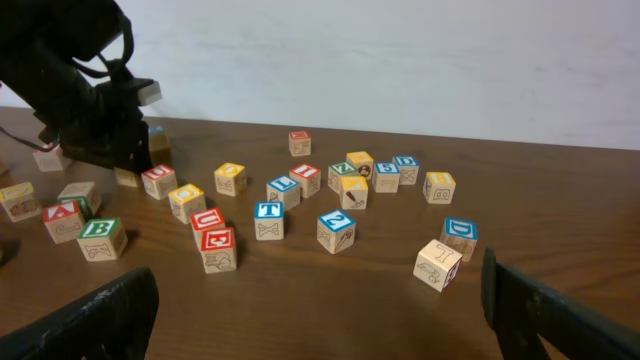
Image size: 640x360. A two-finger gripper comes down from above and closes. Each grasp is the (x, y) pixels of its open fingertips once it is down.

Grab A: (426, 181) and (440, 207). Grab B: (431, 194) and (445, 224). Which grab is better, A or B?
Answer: A

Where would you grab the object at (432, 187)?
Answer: [[405, 189], [468, 197]]

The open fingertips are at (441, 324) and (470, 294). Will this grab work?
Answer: No

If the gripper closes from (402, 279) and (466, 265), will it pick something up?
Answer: Yes

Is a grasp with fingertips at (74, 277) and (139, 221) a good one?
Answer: Yes

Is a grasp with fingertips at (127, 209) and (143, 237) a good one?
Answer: No

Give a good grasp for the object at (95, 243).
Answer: [[61, 271], [141, 222]]

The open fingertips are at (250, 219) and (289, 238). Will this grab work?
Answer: Yes

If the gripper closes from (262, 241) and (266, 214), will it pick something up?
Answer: Yes

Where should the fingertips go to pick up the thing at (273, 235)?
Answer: [[246, 227], [293, 227]]

